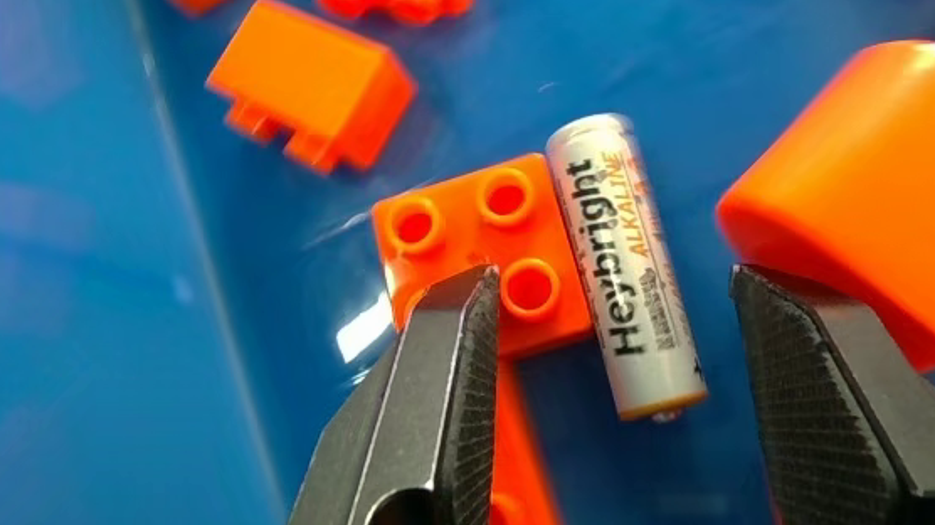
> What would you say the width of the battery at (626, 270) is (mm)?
15
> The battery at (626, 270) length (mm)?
52
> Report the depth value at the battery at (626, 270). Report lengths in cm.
10.7
